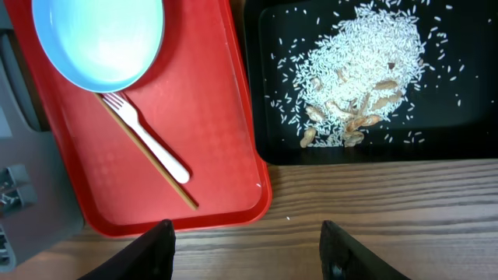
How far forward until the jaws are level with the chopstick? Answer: about 9.1 inches
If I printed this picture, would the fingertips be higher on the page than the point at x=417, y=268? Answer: yes
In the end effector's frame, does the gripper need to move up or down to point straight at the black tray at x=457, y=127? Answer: down
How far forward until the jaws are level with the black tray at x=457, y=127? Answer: about 7.1 inches
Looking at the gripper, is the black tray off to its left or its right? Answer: right
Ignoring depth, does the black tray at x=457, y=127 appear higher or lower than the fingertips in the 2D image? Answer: higher
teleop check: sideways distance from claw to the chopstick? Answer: 4.9 inches left
